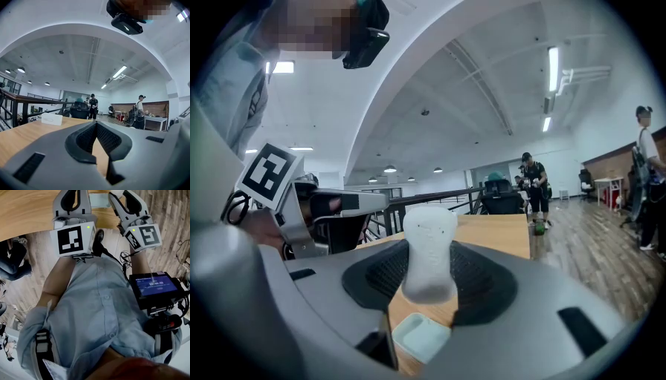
Depth-wise, the spot at pixel 483,108 or the spot at pixel 386,222: which comes first? spot at pixel 386,222
What margin of depth does the spot at pixel 414,97 have over the spot at pixel 378,112 (metres)? 1.07
What's the distance from my viewpoint to the spot at pixel 449,106 (metres)? 2.79
I need to know: is the spot at pixel 500,106 over 2 m from the camera? yes
